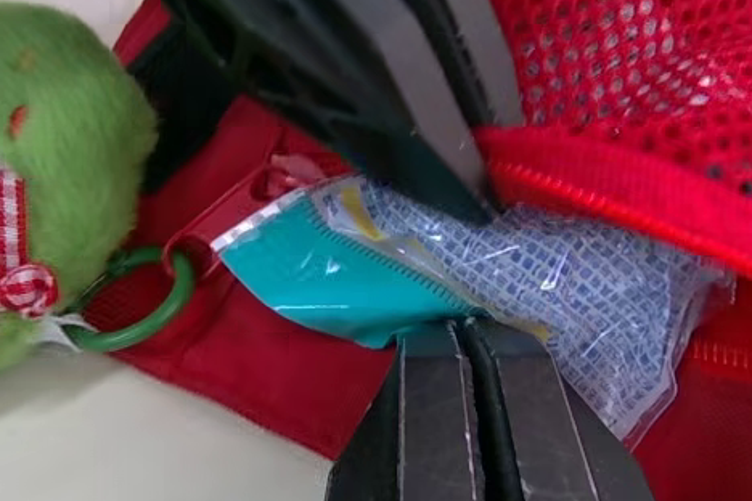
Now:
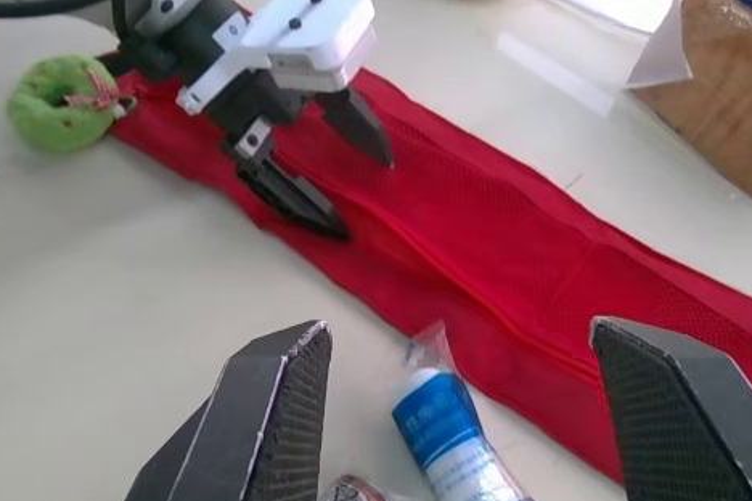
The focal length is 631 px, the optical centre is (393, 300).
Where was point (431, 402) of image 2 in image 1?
out of view
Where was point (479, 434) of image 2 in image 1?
out of view
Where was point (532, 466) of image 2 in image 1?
out of view
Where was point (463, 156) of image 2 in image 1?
out of view
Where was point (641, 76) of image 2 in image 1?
out of view
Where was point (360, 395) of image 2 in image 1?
out of view
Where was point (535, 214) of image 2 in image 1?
out of view
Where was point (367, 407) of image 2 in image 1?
out of view
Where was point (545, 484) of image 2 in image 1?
out of view
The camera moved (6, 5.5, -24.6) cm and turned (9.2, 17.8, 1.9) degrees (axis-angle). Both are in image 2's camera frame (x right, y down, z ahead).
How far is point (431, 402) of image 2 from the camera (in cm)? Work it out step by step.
Match in image 1: out of view, so can't triangulate
Depth ≈ 27.4 cm
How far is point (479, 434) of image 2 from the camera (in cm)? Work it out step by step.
Match in image 1: out of view, so can't triangulate
Depth ≈ 27.0 cm
